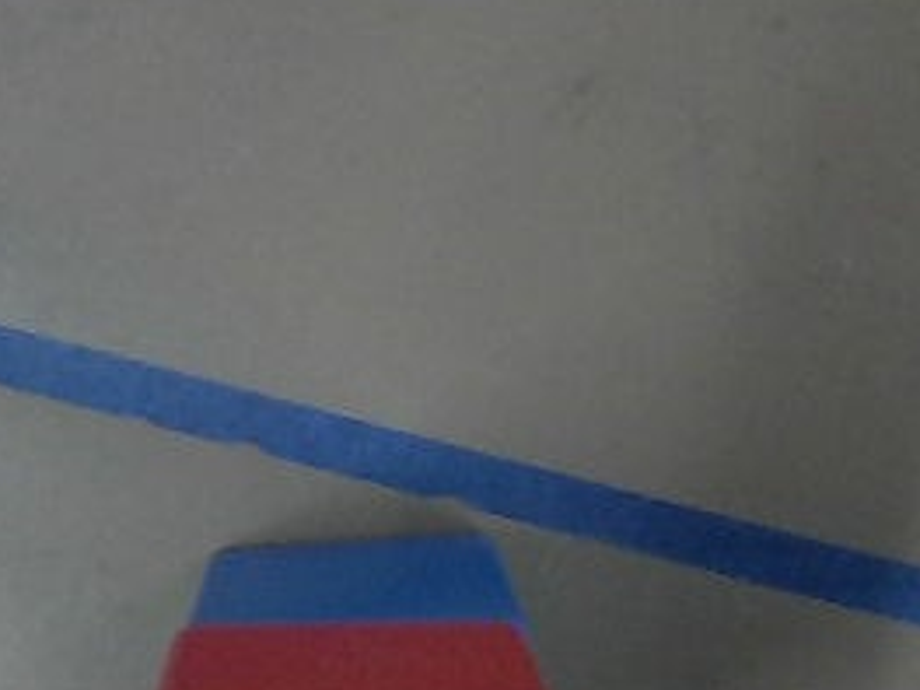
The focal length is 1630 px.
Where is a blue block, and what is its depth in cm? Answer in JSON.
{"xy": [411, 579], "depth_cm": 25.0}
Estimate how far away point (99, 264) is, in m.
0.268
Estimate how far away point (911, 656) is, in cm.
27.6
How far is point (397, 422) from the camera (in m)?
0.271
